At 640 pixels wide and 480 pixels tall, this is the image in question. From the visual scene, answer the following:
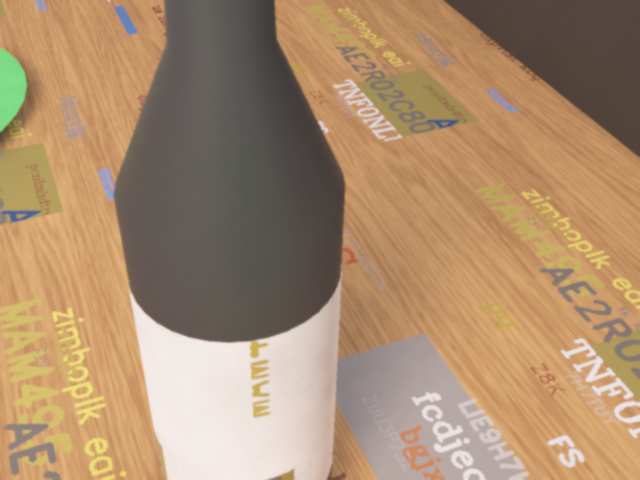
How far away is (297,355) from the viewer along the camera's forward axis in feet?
0.922

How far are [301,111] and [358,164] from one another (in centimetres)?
36.4

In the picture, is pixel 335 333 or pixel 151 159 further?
pixel 335 333

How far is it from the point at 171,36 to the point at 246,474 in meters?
0.169

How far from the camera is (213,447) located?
303 millimetres

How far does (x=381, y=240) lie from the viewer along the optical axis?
0.542m

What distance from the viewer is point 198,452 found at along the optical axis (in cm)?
30.8

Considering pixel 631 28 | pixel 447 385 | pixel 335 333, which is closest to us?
pixel 335 333

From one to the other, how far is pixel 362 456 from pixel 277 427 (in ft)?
0.409

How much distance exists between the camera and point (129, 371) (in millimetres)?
451

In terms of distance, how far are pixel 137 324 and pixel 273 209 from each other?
8.0 cm

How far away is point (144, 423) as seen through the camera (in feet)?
1.393

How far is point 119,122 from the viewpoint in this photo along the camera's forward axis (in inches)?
25.44

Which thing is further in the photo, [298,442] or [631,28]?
[631,28]

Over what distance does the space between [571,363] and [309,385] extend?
22.1 cm

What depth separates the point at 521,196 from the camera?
58.2 centimetres

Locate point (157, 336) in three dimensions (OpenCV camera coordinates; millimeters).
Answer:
(-55, 32, 276)

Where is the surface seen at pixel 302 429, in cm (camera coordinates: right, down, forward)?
(-0.7, 7.1, 30.9)

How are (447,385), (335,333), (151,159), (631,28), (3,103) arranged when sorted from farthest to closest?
(3,103), (631,28), (447,385), (335,333), (151,159)

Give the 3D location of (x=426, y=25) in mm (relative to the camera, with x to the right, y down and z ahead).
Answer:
(102, -206, 790)

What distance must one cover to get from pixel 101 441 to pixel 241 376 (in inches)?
6.75

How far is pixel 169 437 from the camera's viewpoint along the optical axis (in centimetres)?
31.5
